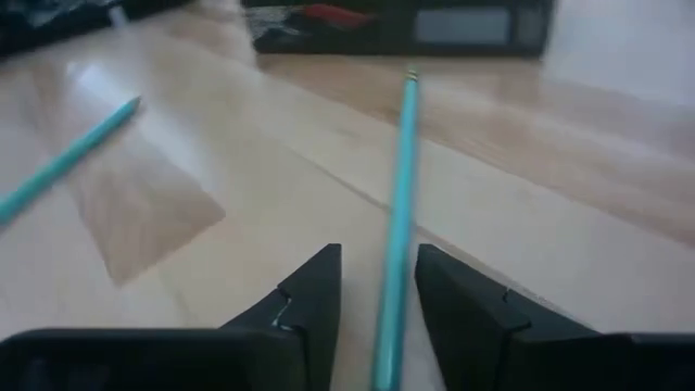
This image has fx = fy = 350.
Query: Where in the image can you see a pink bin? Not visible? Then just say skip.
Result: skip
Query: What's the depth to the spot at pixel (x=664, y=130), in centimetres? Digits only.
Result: 13.6
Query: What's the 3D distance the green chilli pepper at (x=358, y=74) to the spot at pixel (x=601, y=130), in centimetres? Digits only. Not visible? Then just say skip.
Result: skip
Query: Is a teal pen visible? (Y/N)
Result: Y
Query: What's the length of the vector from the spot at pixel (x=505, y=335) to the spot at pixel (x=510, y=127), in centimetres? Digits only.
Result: 11.3
